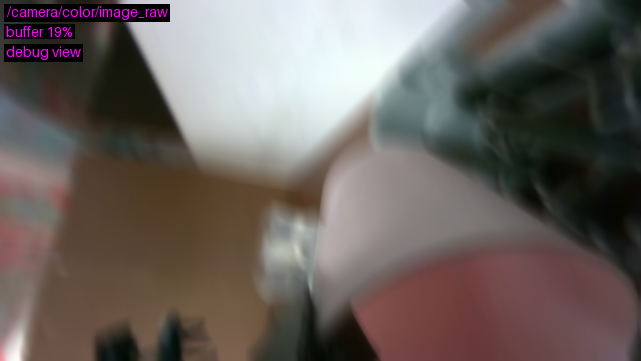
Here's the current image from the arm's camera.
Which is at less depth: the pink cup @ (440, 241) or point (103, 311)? The pink cup @ (440, 241)
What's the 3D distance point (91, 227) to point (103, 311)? About 286 millimeters
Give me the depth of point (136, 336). About 1090 millimeters
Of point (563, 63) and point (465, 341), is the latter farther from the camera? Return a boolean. False
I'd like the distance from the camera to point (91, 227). About 1104 millimeters
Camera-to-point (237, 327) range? About 1177 millimeters
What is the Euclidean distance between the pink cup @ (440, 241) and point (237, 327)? About 1266 millimeters
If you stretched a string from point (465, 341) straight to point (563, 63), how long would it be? About 156 millimeters
